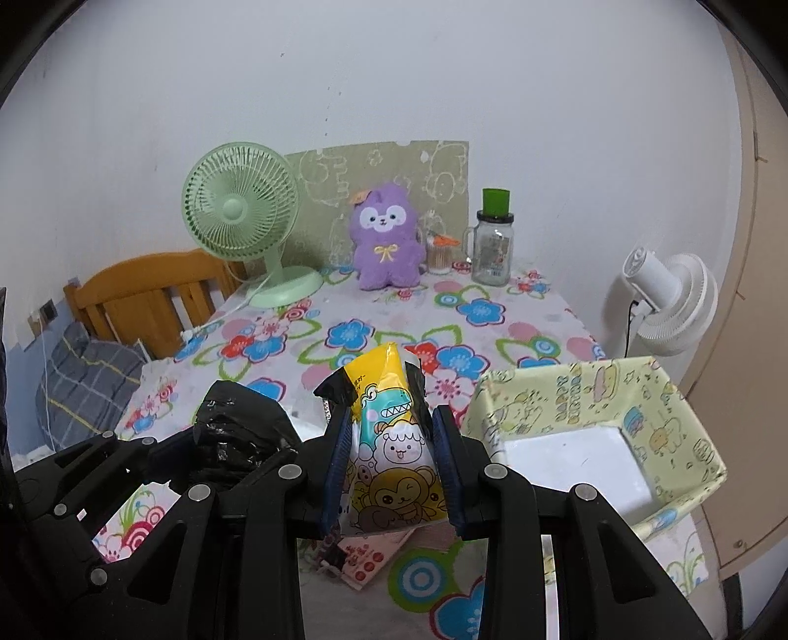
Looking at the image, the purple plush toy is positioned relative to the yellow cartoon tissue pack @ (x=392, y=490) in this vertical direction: up.
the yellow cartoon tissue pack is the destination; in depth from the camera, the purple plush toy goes closer
